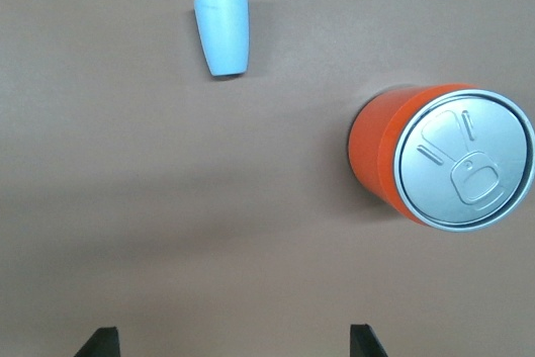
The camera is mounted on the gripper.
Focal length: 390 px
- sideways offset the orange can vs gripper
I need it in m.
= right by 0.223
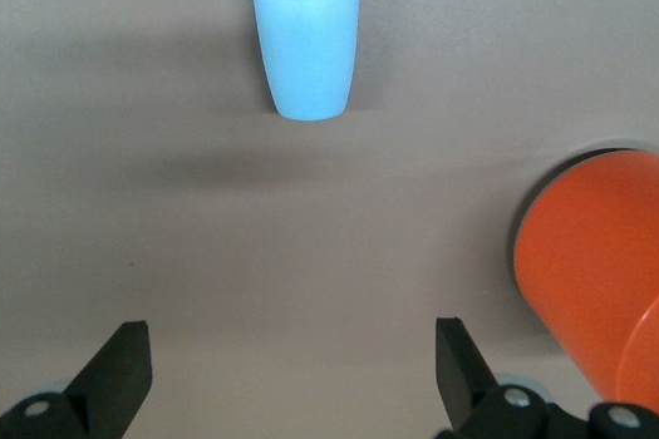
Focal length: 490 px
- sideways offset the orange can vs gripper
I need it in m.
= right by 0.207
